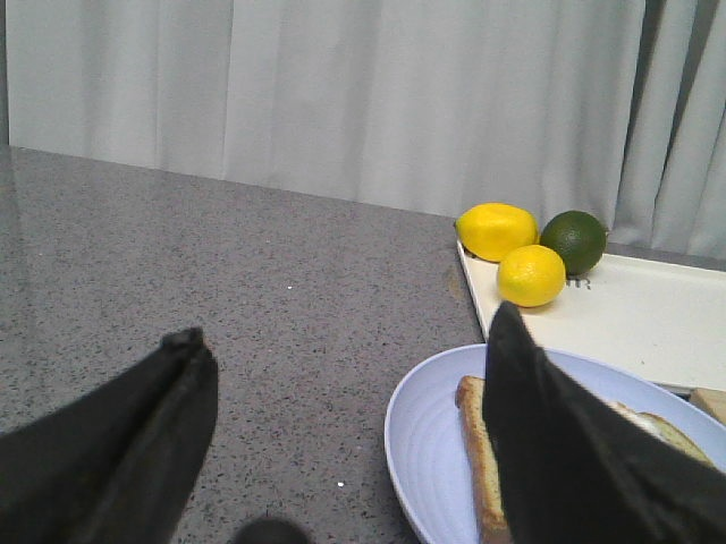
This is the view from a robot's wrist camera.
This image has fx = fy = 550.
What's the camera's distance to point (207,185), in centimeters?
72.9 centimeters

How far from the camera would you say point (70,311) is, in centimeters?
41.8 centimeters

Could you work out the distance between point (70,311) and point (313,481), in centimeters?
23.7 centimeters

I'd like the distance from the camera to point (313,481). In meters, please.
0.302 meters

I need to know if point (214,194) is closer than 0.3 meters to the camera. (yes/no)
No

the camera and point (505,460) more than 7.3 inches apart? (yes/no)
No

